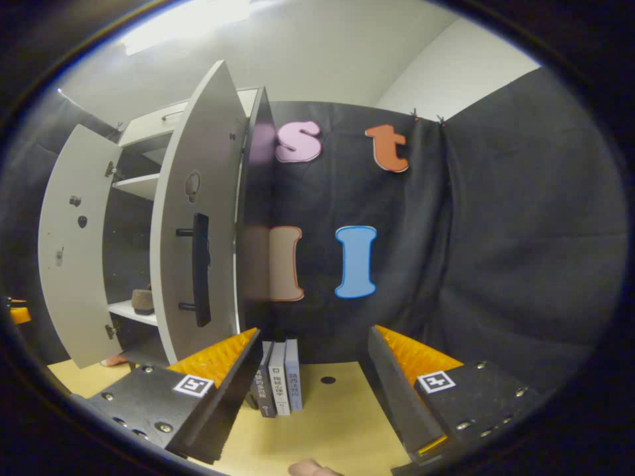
The point at 431,274 vs the point at 145,212, which is nearer the lens? Answer in a sentence. Answer: Of the point at 431,274 and the point at 145,212, the shallower in depth is the point at 145,212.
What is the depth value of the point at 327,403? Answer in a sentence. Answer: In camera coordinates, the point at 327,403 has a depth of 52.5 cm.
I want the one farther from the camera, the point at 458,121 or the point at 272,391. Answer in a sentence. Answer: When the point at 458,121 and the point at 272,391 are compared by camera distance, the farther is the point at 458,121.
